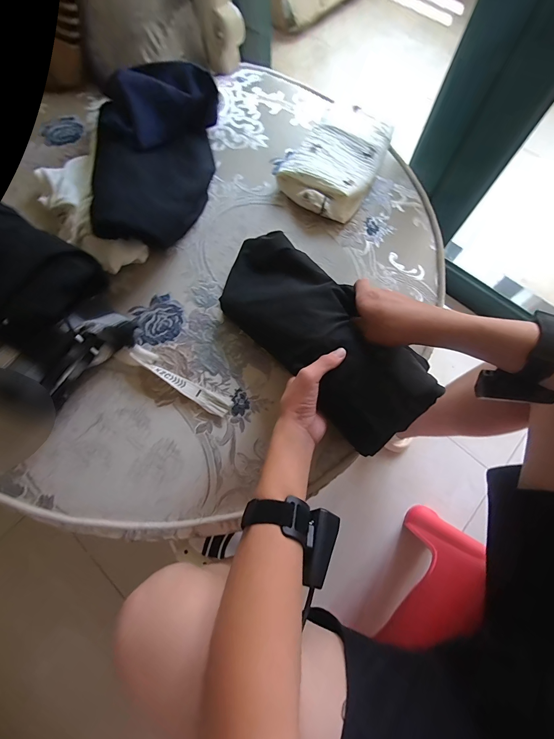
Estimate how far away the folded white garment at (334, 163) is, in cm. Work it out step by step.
Edges: (362, 110), (305, 209)
Physical size ≈ 19.1 cm
Size in pixels = √((362 − 305)² + (209 − 110)²) = 114 px
Focal length ≈ 310 px
Depth = focal length × physical size ÷ size in pixels = 310 × 19.1 ÷ 114 = 51.9 cm
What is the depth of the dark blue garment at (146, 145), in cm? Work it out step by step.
Edges: (168, 61), (149, 248)
Physical size ≈ 27.9 cm
Size in pixels = √((168 − 149)² + (248 − 61)²) = 188 px
Depth = focal length × physical size ÷ size in pixels = 310 × 27.9 ÷ 188 = 46.0 cm
